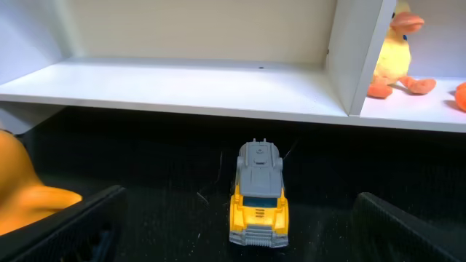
(1) From the camera's view, compared with the toy truck, is the orange toy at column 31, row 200 right or left?
A. right
B. left
Solution: B
(2) Is a gripper opening of 7.7 cm wide enough to fit around the toy truck?
A. No
B. Yes
Solution: B
